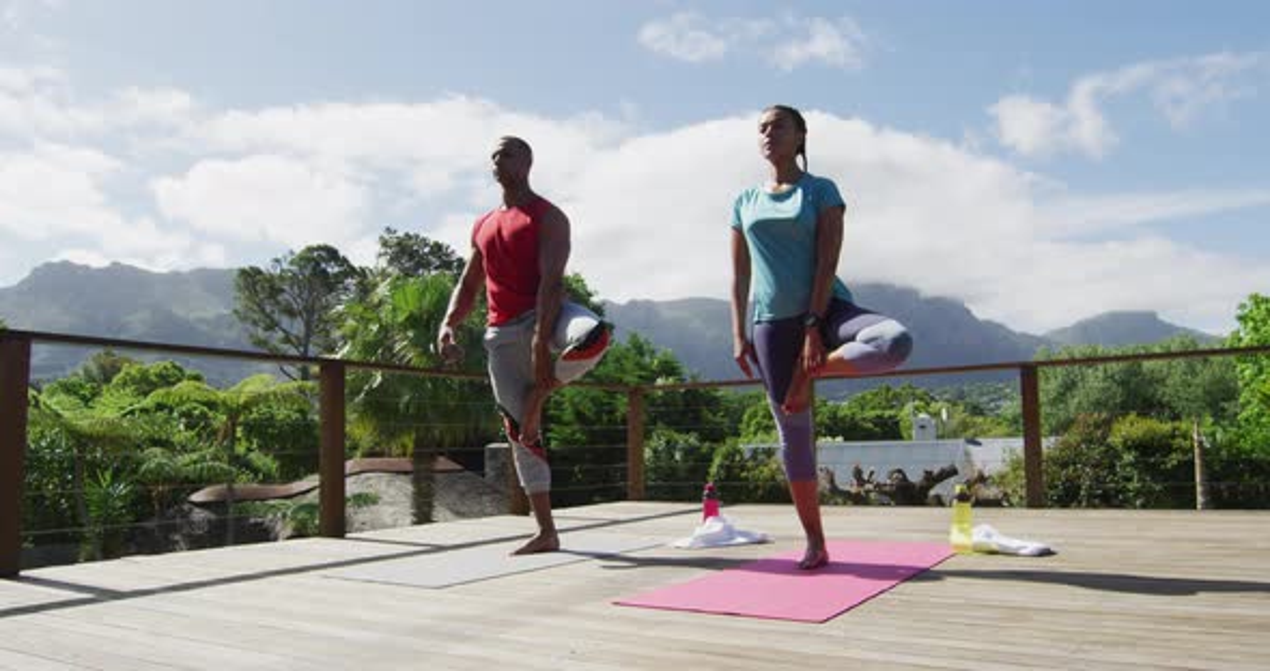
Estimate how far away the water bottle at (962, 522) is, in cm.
284.6
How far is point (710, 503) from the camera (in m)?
3.422
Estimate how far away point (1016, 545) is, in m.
2.760
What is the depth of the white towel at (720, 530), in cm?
320.1
